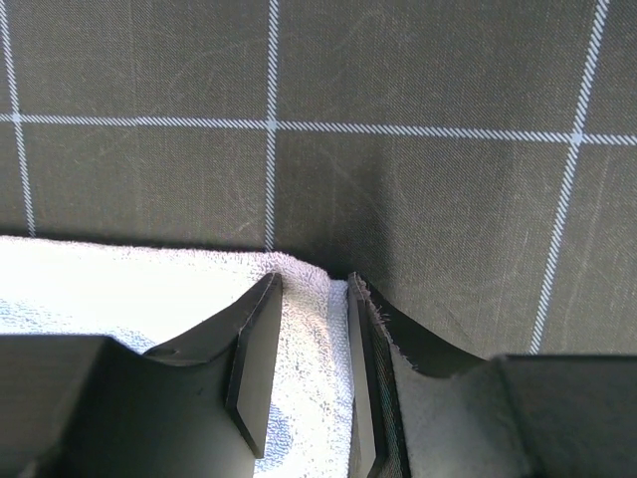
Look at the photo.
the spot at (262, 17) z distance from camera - 5.3 inches
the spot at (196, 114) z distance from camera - 5.8 inches
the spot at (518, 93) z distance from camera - 5.0 inches
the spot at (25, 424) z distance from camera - 1.2 inches
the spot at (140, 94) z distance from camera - 5.8 inches
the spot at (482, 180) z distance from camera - 5.4 inches
